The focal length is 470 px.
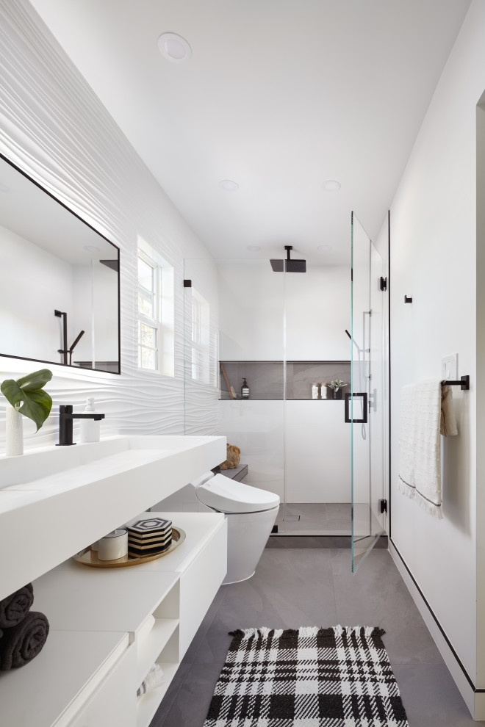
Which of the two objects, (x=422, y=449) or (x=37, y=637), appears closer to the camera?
(x=37, y=637)

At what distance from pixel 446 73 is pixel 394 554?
2.79 m

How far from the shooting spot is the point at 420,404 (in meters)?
2.08

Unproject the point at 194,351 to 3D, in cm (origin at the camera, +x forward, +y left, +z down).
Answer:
(340, 35, -9)

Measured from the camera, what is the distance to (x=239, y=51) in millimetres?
1908

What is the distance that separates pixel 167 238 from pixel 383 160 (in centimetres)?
146

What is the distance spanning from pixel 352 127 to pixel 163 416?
2008 millimetres

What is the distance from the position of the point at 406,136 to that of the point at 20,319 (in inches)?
85.6

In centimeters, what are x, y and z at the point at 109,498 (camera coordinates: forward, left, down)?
(102, 29, 29)

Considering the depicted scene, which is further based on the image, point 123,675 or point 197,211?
point 197,211

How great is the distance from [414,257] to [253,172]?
1.11m

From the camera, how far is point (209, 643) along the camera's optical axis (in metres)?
2.07

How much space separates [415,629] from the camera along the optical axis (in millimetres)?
2199

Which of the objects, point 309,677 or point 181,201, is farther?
point 181,201

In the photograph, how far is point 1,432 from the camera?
1.47 metres

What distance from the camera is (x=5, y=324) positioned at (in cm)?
147

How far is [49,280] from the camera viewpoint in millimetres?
1733

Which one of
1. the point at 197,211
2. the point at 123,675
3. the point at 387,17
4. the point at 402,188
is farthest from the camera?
the point at 197,211

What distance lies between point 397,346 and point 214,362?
50.1 inches

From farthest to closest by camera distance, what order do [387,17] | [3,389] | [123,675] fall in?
[387,17], [3,389], [123,675]

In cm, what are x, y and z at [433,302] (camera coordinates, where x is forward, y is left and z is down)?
(221, -90, -28)

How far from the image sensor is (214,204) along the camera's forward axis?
335cm

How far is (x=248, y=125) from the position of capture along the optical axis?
7.93 feet
